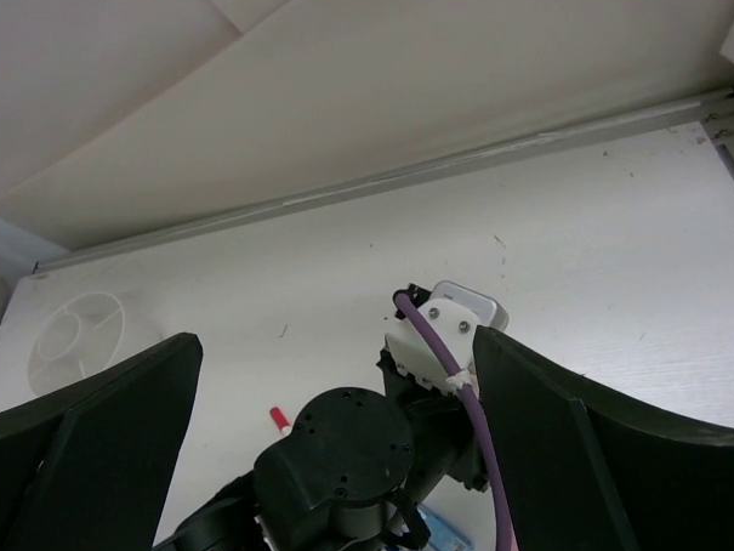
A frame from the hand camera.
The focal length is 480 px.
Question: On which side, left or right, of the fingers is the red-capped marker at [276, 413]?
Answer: left

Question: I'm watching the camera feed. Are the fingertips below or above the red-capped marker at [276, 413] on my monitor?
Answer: above

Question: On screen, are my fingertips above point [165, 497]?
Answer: yes

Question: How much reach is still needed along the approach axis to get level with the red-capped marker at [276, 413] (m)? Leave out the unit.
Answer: 0.16

